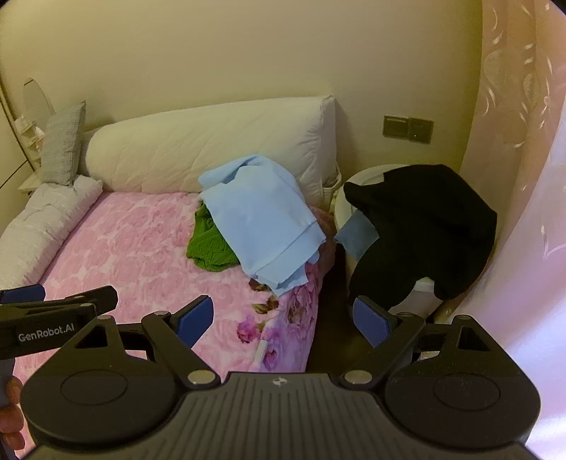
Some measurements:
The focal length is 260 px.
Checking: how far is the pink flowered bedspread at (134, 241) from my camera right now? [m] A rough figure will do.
approximately 0.76 m
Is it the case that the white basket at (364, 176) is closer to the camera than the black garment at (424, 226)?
no
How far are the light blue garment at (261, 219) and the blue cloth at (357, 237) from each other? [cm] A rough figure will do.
approximately 23 cm
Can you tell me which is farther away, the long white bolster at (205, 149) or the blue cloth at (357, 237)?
the long white bolster
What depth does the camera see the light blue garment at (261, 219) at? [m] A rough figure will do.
approximately 0.62 m
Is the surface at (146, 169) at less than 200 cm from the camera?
yes
